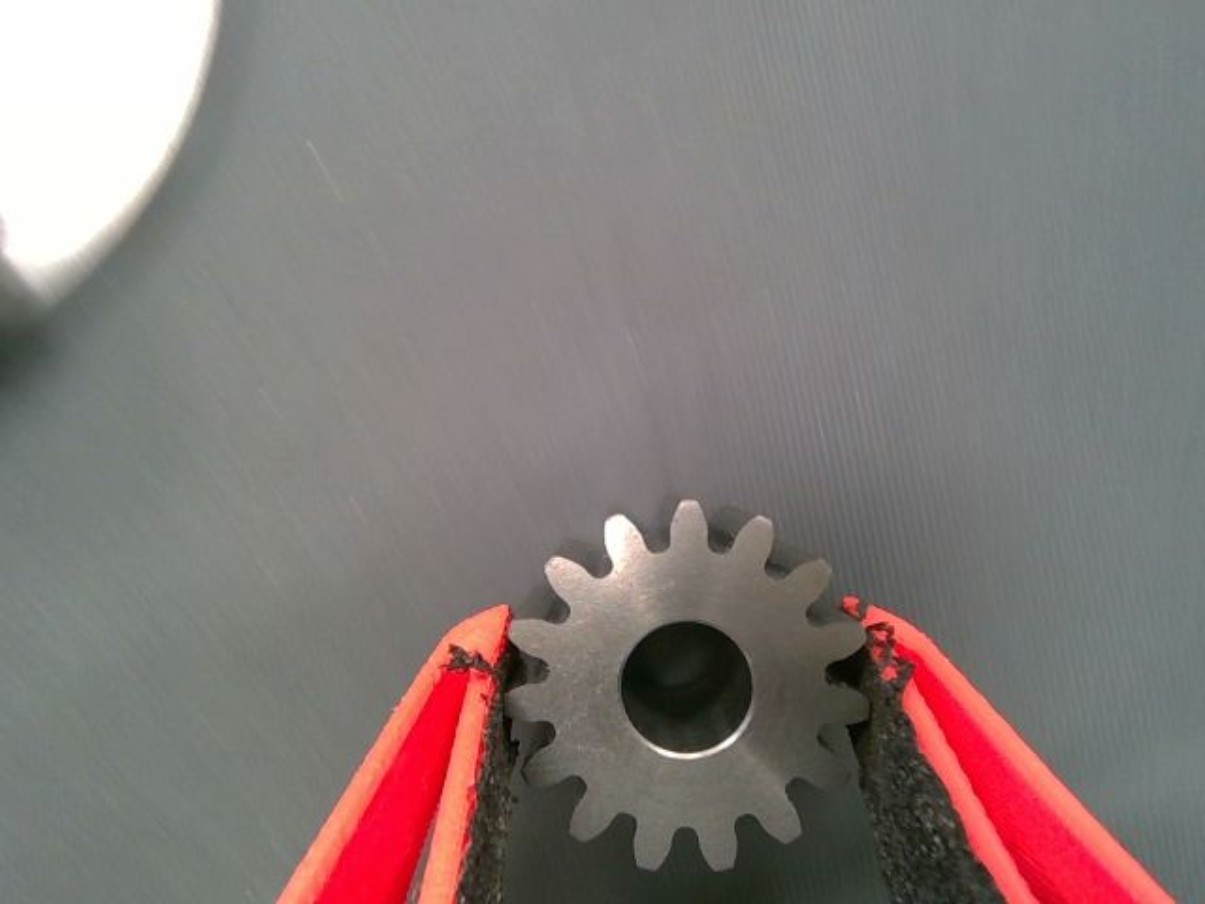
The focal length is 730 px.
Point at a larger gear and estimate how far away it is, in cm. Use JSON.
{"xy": [688, 697], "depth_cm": 9.0}
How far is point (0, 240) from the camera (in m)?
0.104
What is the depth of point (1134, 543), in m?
0.103
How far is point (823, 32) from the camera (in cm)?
10.5
